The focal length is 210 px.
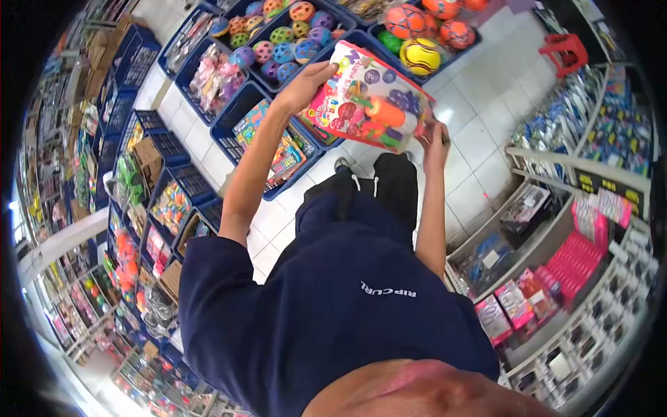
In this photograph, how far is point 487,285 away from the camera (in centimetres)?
102.5

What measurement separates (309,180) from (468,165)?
1.110 m

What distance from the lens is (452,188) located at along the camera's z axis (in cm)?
133.4

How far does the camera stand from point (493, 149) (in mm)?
1153

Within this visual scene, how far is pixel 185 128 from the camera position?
1386 mm

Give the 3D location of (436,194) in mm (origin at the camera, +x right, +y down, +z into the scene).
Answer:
(206, -33, 426)

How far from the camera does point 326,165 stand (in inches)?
57.00

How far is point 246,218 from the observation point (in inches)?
14.48

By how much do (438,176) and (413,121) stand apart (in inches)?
5.20

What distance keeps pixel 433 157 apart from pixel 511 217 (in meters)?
1.039

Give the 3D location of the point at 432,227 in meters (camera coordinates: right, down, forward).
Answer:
(0.190, 0.037, 0.414)

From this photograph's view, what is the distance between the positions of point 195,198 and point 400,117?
4.765 feet

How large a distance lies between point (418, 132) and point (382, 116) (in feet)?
0.398

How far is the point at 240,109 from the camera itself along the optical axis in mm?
1103

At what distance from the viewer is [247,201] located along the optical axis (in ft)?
1.177

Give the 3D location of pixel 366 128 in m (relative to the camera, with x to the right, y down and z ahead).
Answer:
(0.052, -0.164, 0.410)

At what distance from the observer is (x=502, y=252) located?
101.9 centimetres

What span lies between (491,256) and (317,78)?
1.310m
